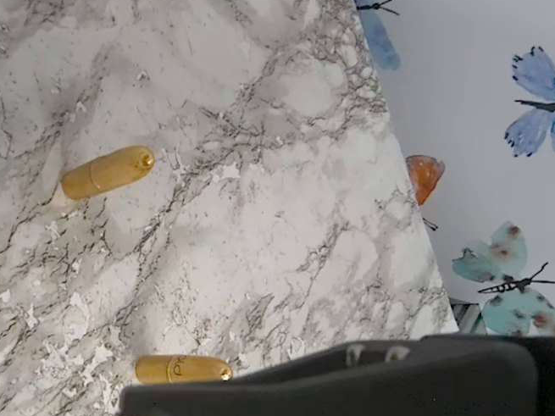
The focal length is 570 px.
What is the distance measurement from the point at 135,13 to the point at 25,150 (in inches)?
5.44

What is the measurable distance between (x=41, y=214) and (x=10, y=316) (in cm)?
5.9

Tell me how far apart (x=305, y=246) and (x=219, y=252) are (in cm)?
11.5

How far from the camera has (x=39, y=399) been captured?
0.970 feet

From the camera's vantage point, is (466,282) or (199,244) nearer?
(199,244)

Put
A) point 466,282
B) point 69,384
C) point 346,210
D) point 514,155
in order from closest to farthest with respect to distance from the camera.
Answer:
point 69,384 < point 346,210 < point 514,155 < point 466,282

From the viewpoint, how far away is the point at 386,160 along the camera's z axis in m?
0.678

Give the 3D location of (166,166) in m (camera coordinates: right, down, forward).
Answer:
(-0.081, -0.028, 0.404)

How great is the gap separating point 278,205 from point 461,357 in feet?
1.271

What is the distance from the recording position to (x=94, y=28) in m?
0.368

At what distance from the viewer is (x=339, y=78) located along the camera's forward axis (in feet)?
2.025

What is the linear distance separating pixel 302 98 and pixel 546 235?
356 mm

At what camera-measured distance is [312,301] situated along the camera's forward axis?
525mm

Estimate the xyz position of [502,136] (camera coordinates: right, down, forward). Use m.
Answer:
(0.240, -0.073, 0.724)

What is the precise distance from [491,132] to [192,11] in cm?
41.4

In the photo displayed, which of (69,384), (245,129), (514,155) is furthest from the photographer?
(514,155)

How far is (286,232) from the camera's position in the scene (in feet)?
1.666

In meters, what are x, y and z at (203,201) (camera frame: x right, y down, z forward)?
(-0.058, -0.004, 0.429)

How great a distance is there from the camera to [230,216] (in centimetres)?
45.1

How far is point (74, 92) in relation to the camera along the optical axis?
13.67 inches

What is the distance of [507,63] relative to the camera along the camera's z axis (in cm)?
69.5

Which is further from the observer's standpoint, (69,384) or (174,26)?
(174,26)

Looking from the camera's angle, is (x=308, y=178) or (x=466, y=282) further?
(x=466, y=282)
